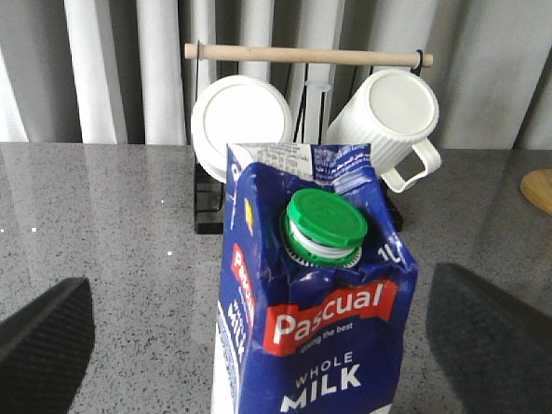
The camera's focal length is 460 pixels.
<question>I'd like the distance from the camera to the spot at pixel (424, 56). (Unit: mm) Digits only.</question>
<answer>459</answer>
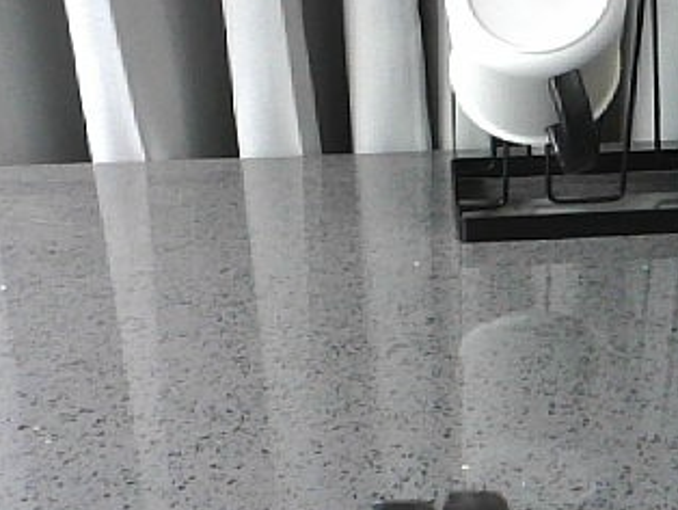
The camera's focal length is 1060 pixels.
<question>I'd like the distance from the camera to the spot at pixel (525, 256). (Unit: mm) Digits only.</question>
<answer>548</answer>
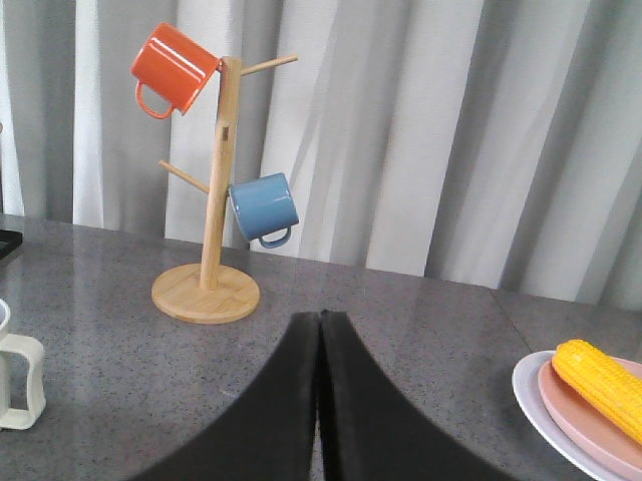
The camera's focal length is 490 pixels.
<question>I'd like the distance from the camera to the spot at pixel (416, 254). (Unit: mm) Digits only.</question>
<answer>763</answer>
